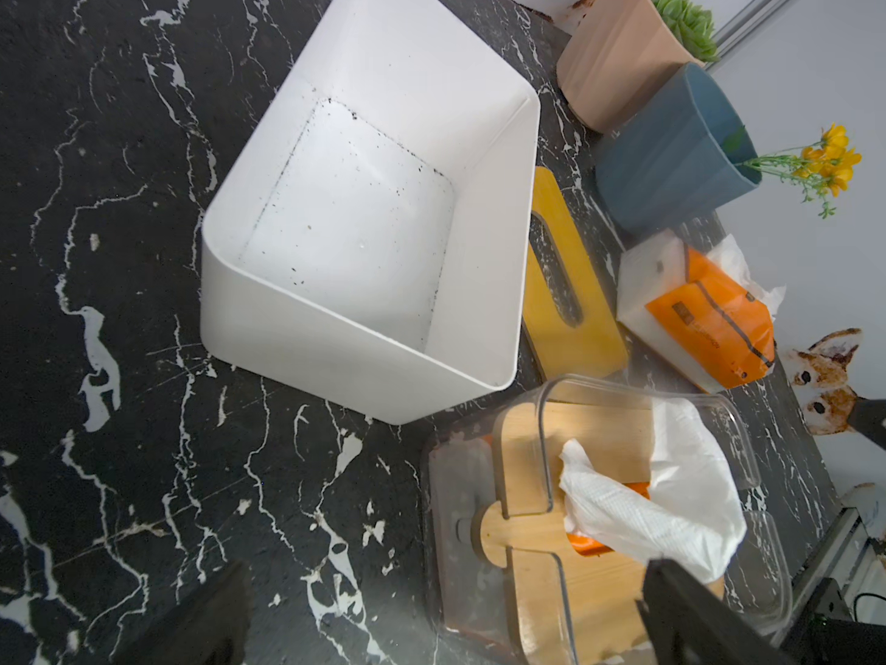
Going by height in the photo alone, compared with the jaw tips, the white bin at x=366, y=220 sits higher.
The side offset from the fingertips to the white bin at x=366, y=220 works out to 5.9 cm left.
